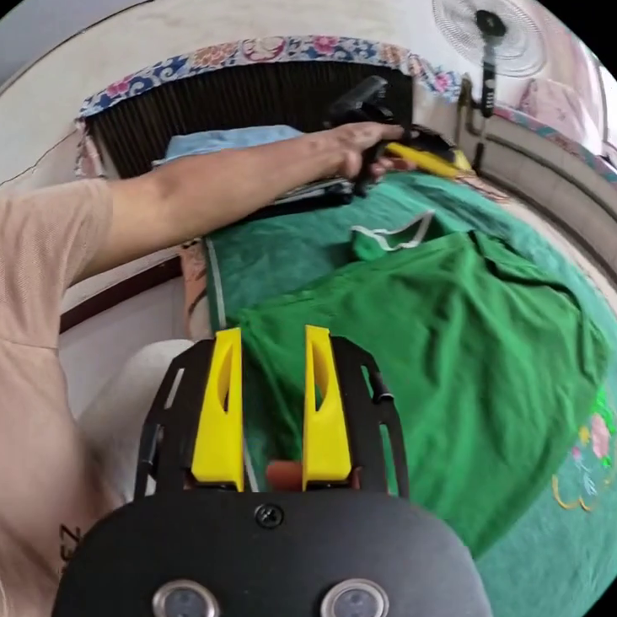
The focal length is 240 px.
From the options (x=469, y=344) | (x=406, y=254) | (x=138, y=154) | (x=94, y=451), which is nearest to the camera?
(x=94, y=451)

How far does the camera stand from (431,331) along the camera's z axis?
261 mm

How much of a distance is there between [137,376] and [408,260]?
14.99 inches

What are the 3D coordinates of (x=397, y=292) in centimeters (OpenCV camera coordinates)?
(11.8, -2.3, 30.4)

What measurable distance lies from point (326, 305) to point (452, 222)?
414 mm

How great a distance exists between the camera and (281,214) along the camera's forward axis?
50.8 cm

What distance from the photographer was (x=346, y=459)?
59mm

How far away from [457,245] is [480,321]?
0.159 m

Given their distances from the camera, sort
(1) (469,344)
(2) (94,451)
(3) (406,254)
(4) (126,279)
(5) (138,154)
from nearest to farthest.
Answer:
(2) (94,451) < (1) (469,344) < (3) (406,254) < (5) (138,154) < (4) (126,279)

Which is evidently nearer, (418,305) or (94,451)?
(94,451)

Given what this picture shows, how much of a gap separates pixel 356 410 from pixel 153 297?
133.8 cm

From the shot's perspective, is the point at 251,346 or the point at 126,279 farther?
the point at 126,279

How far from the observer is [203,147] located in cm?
47.8

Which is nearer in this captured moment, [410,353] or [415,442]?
[415,442]

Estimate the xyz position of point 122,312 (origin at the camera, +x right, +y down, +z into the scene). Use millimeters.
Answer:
(-1017, -2, 1047)

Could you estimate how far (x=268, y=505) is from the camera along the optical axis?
4.2cm

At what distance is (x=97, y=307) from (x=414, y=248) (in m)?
1.502

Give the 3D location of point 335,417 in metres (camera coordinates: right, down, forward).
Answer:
(0.009, 0.035, 0.071)

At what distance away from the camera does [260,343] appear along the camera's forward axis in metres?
0.250

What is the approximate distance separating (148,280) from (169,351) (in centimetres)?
113.3

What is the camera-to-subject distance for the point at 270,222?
48.9 cm

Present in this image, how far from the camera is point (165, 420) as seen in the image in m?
0.063

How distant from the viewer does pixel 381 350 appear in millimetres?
245
